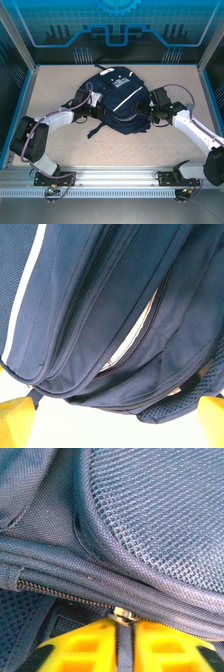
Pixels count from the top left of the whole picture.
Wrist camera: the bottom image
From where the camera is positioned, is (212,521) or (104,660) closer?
(104,660)

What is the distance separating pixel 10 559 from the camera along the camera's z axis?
74mm

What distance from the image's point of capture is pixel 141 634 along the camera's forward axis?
70 millimetres

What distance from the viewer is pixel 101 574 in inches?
2.98

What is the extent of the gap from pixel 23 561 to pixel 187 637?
7.1 cm

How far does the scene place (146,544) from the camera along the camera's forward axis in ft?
0.238

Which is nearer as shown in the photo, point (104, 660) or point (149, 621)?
point (104, 660)

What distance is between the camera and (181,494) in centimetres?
8.6

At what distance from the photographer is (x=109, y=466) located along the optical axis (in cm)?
7.3

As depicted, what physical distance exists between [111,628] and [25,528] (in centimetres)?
5.5

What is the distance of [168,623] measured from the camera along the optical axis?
80mm

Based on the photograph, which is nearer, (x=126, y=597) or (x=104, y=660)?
(x=104, y=660)

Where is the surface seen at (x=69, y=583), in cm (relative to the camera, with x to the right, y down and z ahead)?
(-1.8, 1.0, 7.9)

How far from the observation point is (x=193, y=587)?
0.072 m

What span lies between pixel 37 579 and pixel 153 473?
0.069 m

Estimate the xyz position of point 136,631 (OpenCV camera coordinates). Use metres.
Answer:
(0.010, 0.029, 0.074)

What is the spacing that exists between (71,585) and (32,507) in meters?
0.036
